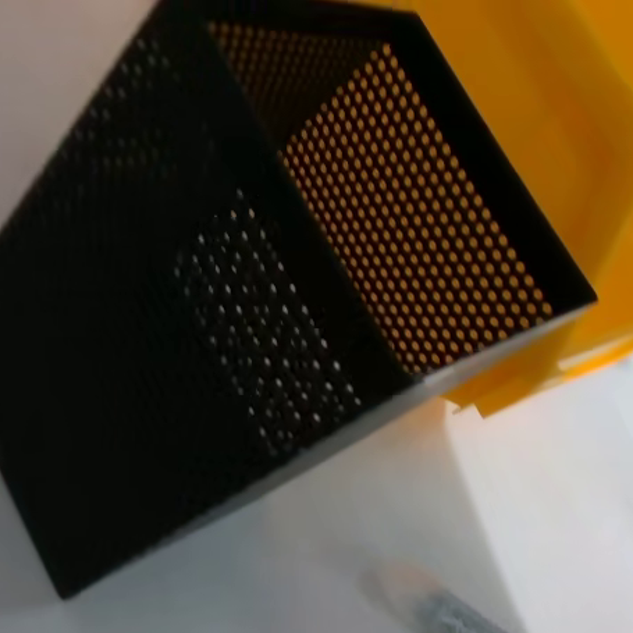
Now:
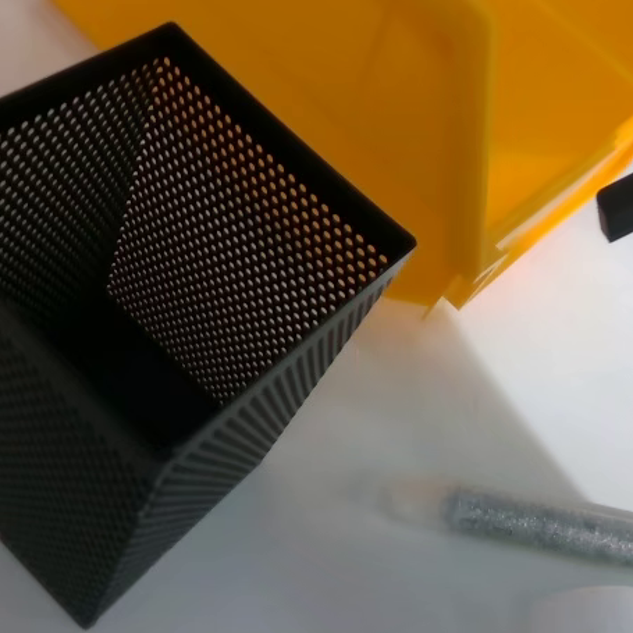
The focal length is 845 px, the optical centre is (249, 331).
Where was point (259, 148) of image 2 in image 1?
[454, 161]
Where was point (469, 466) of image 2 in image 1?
[446, 577]
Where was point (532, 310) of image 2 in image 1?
[515, 454]
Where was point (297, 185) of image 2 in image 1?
[480, 209]
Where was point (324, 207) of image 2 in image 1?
[502, 240]
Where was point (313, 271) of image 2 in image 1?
[451, 303]
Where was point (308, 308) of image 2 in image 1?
[423, 339]
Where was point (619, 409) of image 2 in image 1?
[574, 574]
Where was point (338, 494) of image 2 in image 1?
[327, 559]
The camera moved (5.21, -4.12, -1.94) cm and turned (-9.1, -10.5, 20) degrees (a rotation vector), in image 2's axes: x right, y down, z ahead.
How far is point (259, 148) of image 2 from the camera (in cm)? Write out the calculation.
Match in image 1: (454, 161)
Lens distortion: small
With the camera's turn undone = (454, 161) rotated by (9.1, 10.5, -20) degrees = (535, -94)
Shift in x = 535 − 259 = 276 px
Pixels from centre = 535 − 249 = 286 px
Depth = (focal length × move right − pixels from centre × move ahead) / shift = (845 × 5.21 − 286 × (-1.94)) / 276 = (4402.45 − (-554.84)) / 276 = 4957.29 / 276 = 18.0 cm
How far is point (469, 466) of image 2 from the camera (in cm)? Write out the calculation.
Match in image 1: (446, 577)
Lens distortion: small
With the camera's turn undone = (446, 577) rotated by (9.1, 10.5, -20) degrees = (662, 339)
Shift in x = 662 − 469 = 193 px
Pixels from centre = 662 − 249 = 413 px
Depth = (focal length × move right − pixels from centre × move ahead) / shift = (845 × 5.21 − 413 × (-1.94)) / 193 = (4402.45 − (-801.22)) / 193 = 5203.67 / 193 = 27.0 cm
